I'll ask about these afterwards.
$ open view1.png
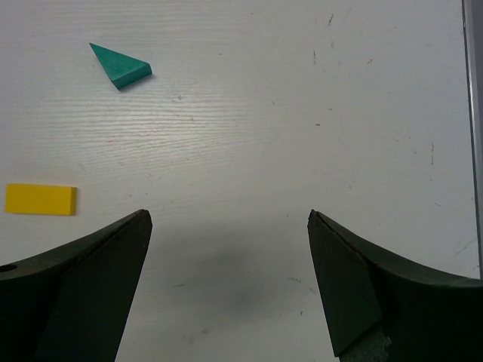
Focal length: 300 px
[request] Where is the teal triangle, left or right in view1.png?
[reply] Left.
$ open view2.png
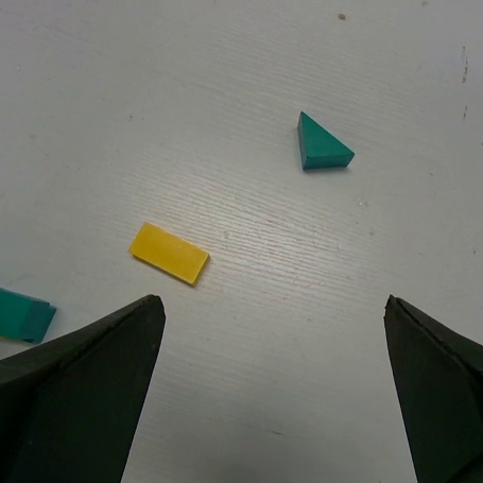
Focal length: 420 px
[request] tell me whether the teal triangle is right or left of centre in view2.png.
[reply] Right.
